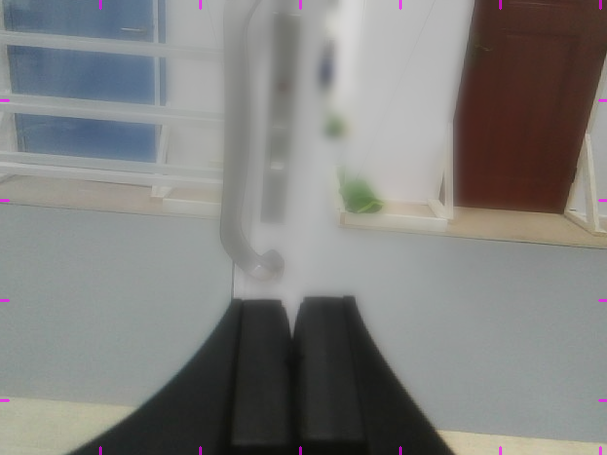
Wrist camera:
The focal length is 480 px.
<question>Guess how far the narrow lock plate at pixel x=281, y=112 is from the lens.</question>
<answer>0.468 meters</answer>
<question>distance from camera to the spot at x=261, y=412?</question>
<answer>0.080 meters</answer>
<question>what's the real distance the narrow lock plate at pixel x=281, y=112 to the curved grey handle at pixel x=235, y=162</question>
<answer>0.071 meters</answer>
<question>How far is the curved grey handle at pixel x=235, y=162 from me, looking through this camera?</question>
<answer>0.443 meters</answer>
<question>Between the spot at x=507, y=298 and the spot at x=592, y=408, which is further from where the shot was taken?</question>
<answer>The spot at x=507, y=298</answer>
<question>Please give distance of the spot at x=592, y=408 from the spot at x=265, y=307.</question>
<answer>1.674 meters</answer>
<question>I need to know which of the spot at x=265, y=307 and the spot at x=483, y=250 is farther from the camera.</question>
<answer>The spot at x=483, y=250</answer>
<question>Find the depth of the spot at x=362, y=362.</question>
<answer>0.092 meters</answer>
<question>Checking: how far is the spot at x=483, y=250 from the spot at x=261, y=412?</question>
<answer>2.701 meters</answer>
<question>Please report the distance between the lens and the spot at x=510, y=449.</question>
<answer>1.265 meters</answer>
